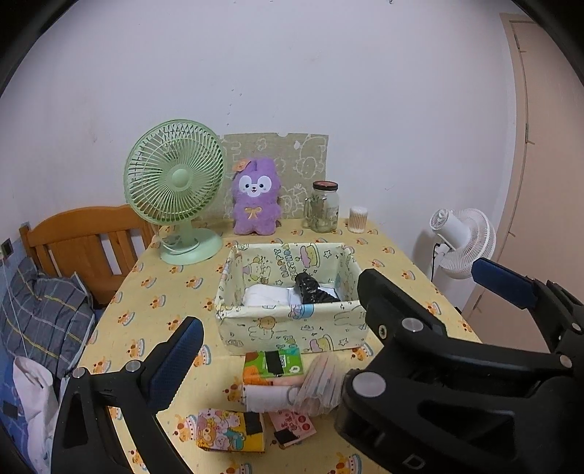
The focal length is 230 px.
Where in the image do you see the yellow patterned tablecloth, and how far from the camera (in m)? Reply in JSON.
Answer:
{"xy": [172, 292], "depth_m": 0.398}

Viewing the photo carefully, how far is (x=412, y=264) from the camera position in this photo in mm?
509

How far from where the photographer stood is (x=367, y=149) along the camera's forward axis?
0.65 meters

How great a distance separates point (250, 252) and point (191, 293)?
0.15 m

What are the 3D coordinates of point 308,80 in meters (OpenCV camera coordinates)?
(0.040, -0.516, 0.519)

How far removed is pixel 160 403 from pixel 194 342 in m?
0.04

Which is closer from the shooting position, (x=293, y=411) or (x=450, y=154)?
(x=293, y=411)

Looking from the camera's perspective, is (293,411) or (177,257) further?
(177,257)

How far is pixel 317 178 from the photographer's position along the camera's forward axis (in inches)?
26.85

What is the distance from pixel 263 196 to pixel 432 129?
68.1 cm

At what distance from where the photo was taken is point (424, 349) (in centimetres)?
4.9

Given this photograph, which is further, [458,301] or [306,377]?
[458,301]

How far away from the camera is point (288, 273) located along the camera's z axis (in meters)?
0.39

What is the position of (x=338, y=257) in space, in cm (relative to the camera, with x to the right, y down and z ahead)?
(7.6, 0.6, 38.9)

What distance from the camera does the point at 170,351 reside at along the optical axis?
77 mm

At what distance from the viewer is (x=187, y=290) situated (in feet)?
1.33

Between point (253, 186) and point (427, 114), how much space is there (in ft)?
2.25

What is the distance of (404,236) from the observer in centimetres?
84.4
